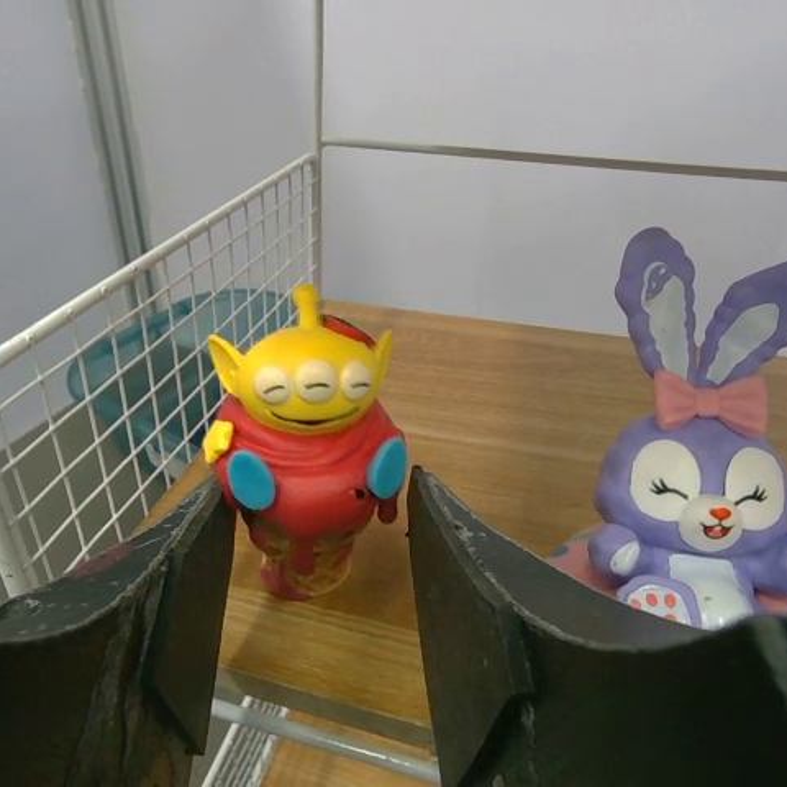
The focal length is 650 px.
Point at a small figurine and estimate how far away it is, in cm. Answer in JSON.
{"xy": [309, 454], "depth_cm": 12.5}
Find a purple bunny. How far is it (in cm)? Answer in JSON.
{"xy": [694, 487], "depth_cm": 12.4}
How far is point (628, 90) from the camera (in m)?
0.471
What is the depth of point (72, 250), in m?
0.682
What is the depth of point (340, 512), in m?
0.126
